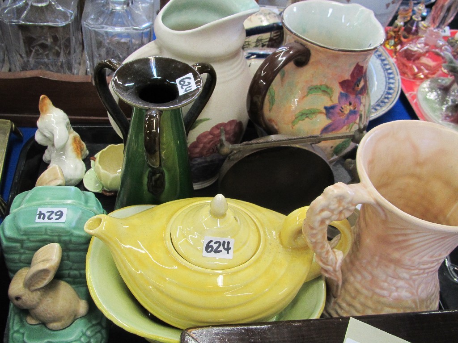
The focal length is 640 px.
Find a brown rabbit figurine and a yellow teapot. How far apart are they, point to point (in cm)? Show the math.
Brown rabbit figurine: at (46, 291), depth ≈ 62.0 cm
Yellow teapot: at (212, 258), depth ≈ 57.4 cm
Difference across the image ≈ 16.6 cm
Depth difference = 62.0 − 57.4 = 4.6 cm
Distance = √(difference across the image² + depth difference²) = √(16.6² + 4.6²) = 17.2 cm
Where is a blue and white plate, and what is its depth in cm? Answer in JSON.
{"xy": [375, 76], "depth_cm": 103.8}
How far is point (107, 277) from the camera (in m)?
0.603
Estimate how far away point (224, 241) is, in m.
0.578
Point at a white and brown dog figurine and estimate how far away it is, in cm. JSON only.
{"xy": [60, 141], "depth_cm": 77.1}
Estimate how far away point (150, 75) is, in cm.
62.4
